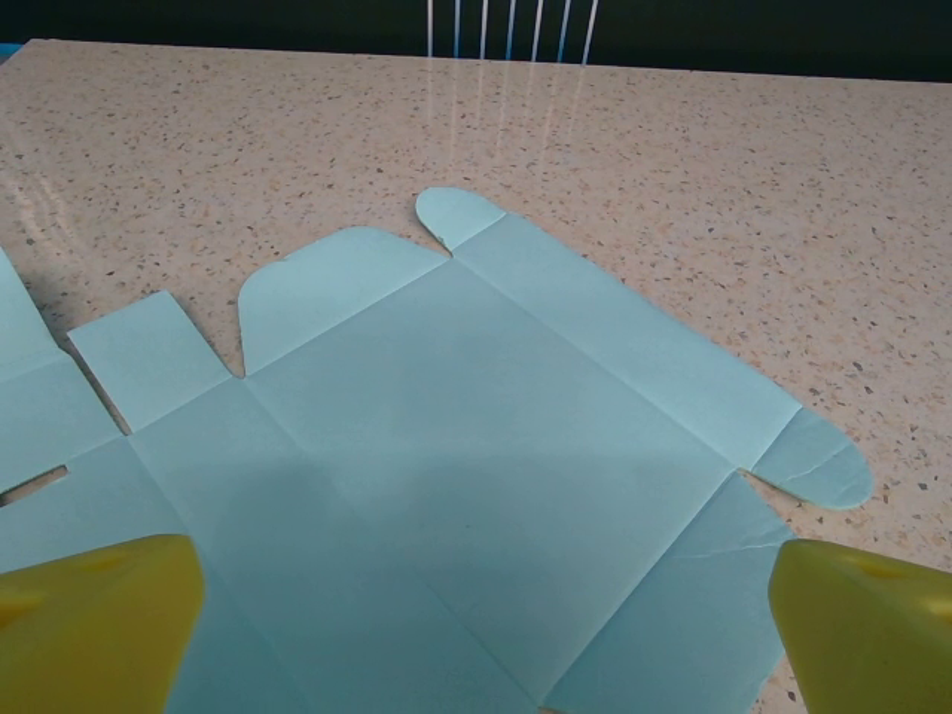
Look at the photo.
the flat paper box seen at <448, 432> depth along approach from the gripper tips (m): 0.096
the flat paper box seen at <448, 432> left-right relation to gripper: left
